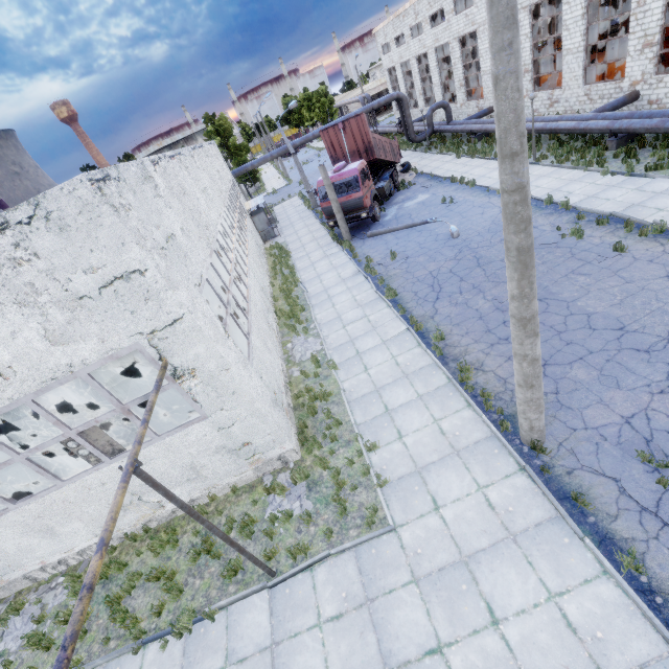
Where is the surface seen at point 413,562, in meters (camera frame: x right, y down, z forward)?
(1.55, 4.49, 6.58)

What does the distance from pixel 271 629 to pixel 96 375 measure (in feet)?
21.4

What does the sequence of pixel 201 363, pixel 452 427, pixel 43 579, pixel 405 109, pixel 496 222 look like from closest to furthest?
pixel 201 363 < pixel 452 427 < pixel 43 579 < pixel 496 222 < pixel 405 109

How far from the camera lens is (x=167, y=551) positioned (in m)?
8.85

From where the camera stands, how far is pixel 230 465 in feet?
29.7

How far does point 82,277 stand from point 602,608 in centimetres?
1009

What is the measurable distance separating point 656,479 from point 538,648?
141 inches

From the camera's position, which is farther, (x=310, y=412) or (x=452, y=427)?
(x=310, y=412)

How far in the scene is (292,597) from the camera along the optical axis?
691cm

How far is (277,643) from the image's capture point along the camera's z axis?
6406mm

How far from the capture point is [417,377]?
10219 millimetres

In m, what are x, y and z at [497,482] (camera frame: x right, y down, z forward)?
(3.46, 3.15, 7.12)

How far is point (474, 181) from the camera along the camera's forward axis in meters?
20.1

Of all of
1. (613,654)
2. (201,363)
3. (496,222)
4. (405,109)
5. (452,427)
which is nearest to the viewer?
(613,654)

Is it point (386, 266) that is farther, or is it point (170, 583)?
point (386, 266)

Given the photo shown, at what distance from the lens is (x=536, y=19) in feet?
77.2

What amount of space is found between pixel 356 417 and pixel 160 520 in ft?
20.7

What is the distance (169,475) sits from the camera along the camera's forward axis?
28.7 feet

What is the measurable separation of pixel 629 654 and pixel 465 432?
422 cm

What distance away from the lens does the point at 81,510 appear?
28.5 feet

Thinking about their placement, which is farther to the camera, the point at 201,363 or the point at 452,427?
the point at 452,427

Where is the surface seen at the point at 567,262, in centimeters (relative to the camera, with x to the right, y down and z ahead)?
(813, -250, 1170)

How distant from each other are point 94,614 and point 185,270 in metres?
8.78
